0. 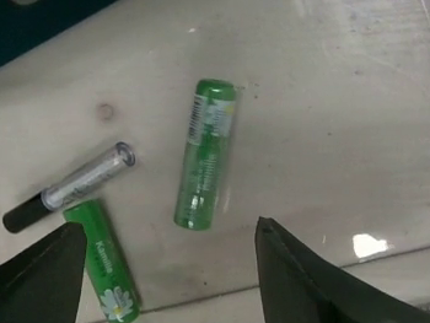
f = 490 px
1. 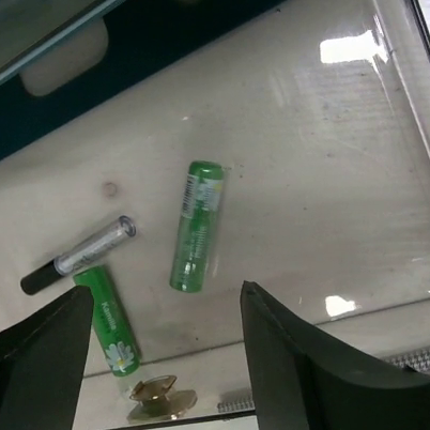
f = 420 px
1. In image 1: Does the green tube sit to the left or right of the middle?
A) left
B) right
A)
